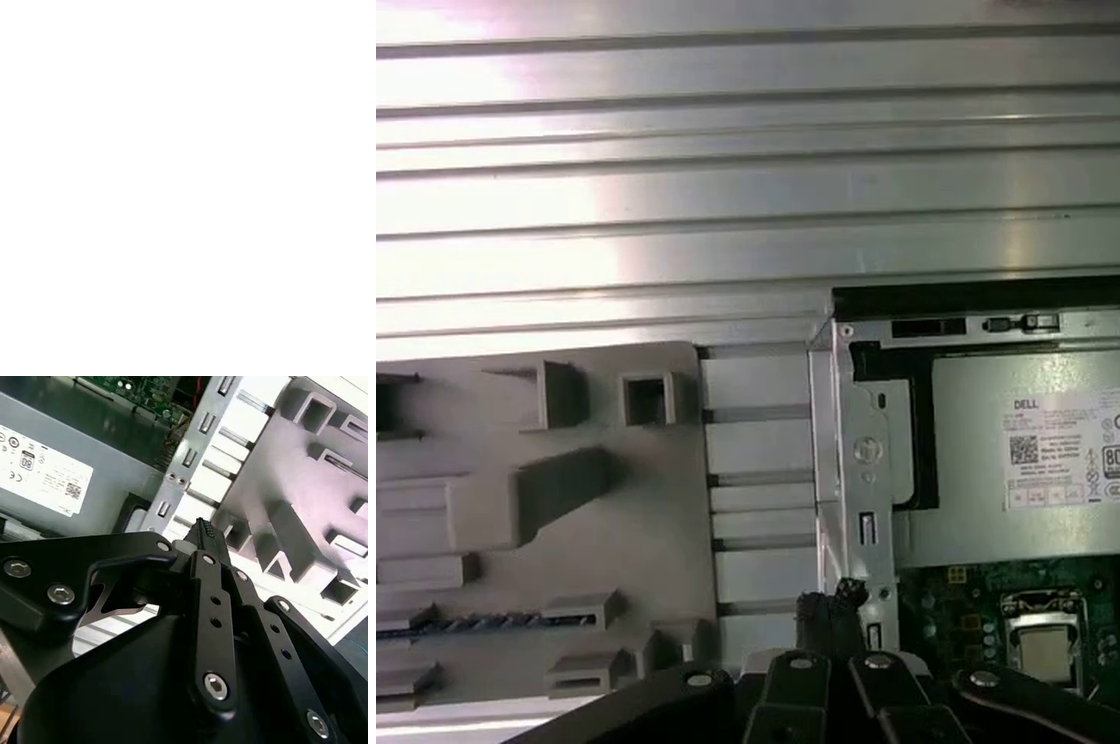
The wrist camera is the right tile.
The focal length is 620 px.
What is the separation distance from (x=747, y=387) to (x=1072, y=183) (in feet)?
0.80

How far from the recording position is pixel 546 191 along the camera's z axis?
1.284 ft

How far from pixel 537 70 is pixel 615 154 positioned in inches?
2.88

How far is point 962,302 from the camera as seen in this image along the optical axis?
0.21 meters

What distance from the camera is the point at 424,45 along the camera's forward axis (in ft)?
1.31

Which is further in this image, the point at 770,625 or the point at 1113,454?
the point at 770,625

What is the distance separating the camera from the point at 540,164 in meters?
0.39

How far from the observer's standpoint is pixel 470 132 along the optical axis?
39.6 centimetres

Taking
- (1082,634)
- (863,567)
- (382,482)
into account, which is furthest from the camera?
(382,482)

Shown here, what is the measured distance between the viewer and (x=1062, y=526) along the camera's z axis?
0.714 ft

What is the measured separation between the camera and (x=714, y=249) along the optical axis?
38.5 centimetres

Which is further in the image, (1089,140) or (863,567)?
(1089,140)

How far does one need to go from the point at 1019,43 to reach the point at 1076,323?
26.3 cm

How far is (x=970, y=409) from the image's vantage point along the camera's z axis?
220 mm

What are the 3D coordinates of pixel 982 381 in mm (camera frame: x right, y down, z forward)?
(86, 4, 220)

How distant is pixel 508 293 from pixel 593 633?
21.3 centimetres

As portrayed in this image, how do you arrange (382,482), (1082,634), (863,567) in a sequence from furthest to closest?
(382,482) > (1082,634) > (863,567)

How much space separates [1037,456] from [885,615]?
8.0 cm

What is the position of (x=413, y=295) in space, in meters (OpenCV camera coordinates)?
(-0.206, -0.047, 0.393)

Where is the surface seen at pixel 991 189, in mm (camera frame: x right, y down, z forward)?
(153, -115, 378)

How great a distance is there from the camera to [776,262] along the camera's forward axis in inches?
15.07

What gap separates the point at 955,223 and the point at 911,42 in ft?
0.39

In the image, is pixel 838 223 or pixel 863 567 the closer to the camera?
pixel 863 567
